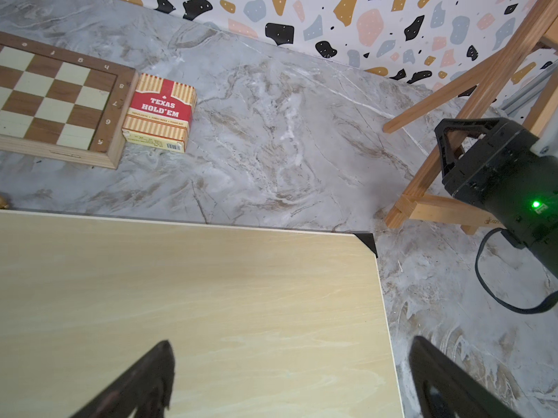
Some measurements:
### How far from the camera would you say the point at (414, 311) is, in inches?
12.0 in.

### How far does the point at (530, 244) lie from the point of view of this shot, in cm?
Estimated at 16.1 cm.

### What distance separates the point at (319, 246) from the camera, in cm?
Roughly 30.6 cm from the viewpoint.

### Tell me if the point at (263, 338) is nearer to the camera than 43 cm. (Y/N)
Y

